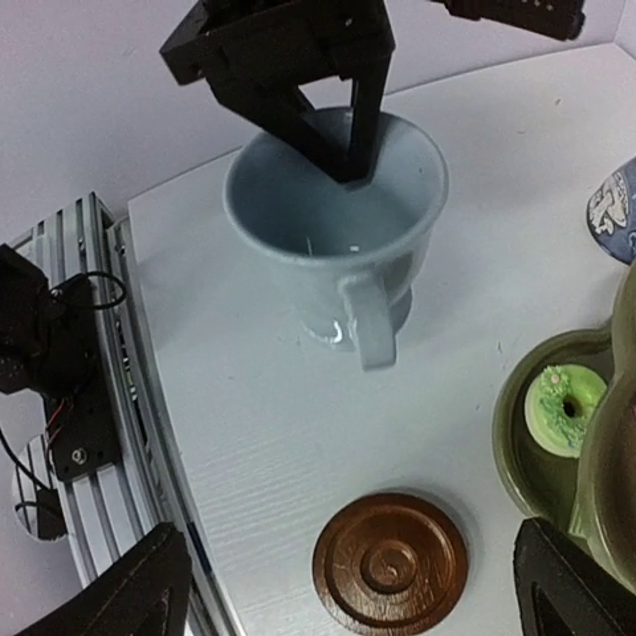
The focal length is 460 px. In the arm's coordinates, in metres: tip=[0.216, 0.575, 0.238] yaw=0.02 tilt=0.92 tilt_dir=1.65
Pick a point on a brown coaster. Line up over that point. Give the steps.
Brown coaster: pixel (388, 569)
Spot straight below the gripper: (381, 534)
Gap right in the picture ≈ 0.003 m
Gap up in the picture ≈ -0.026 m
Picture right, in the arm's axes = (cos(yaw), sin(yaw)) = (cos(0.02), sin(0.02)) = (1.000, 0.020)
Picture up, in the arm's axes = (-sin(yaw), cos(yaw)) = (-0.020, 1.000)
Move = gap right * picture right + gap up * picture up = 0.003 * (1.000, 0.020) + (-0.026) * (-0.020, 1.000) = (0.004, -0.026) m
New position = tip + move = (0.216, 0.575) + (0.004, -0.026) = (0.220, 0.549) m
Length of the move = sqrt(0.004^2 + (-0.026)^2) = 0.026 m
Already lined up (within 0.02 m)? 0.026 >= 0.02, so no
